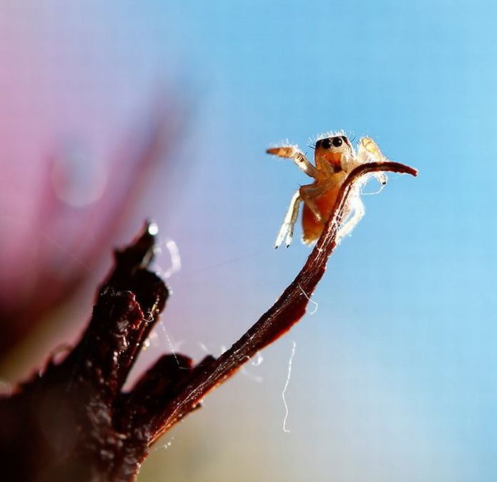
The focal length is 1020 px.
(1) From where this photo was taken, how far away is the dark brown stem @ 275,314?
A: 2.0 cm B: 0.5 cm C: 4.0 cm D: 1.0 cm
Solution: C
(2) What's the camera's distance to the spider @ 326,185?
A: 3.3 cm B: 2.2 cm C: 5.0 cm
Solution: C
